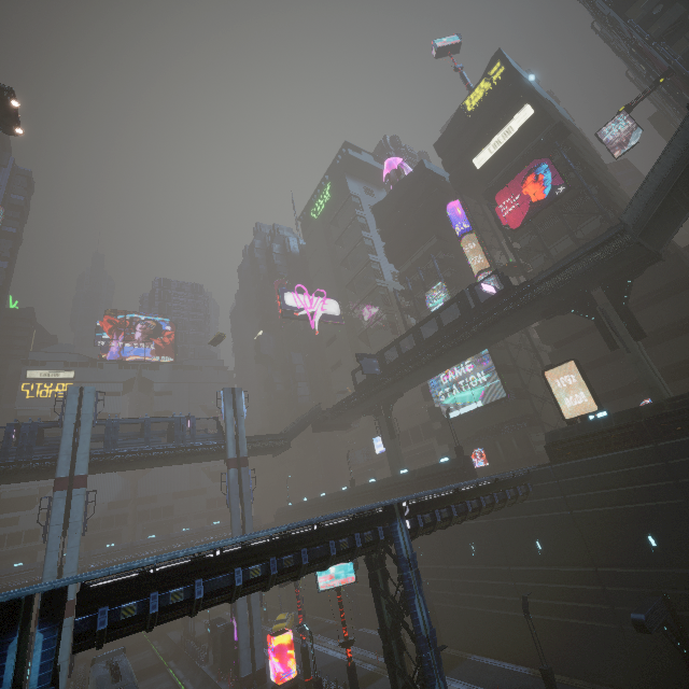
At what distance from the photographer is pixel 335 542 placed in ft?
48.9

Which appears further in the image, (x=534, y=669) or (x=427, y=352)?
(x=427, y=352)

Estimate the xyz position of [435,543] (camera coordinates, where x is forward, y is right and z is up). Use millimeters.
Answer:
(30812, 8136, -17765)

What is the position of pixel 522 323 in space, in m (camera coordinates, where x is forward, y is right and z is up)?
(29.69, 15.35, 1.81)

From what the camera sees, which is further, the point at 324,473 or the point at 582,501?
the point at 324,473

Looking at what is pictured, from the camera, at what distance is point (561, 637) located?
22141 mm

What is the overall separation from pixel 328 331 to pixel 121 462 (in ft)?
164

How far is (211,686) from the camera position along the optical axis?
107ft

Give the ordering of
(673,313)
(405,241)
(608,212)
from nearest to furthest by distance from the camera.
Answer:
(673,313)
(608,212)
(405,241)

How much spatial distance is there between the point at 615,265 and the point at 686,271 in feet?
29.2

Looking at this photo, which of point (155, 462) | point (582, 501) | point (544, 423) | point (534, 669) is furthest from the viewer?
point (544, 423)

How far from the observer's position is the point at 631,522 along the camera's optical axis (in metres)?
19.7

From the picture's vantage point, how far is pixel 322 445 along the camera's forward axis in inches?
3002

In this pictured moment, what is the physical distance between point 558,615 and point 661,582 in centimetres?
690

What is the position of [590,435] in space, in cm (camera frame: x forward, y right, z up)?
(2195, 1568, -580)

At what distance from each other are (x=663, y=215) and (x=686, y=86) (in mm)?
16667

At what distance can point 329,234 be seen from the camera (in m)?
79.9

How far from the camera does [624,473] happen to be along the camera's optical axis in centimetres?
1991

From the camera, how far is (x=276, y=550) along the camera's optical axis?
13422mm

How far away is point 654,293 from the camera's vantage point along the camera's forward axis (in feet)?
94.4

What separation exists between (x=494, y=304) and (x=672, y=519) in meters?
16.8

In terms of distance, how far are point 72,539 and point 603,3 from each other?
65.9 metres

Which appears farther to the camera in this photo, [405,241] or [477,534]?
[405,241]
